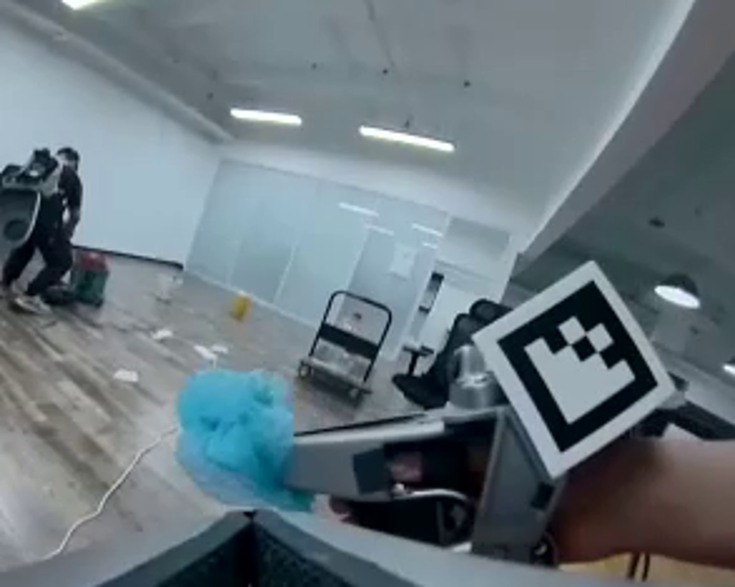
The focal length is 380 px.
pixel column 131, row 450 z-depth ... 122cm
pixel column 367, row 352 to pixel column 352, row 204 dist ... 360cm
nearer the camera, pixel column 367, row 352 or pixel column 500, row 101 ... pixel column 367, row 352
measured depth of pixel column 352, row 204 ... 606cm
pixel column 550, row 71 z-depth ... 372cm
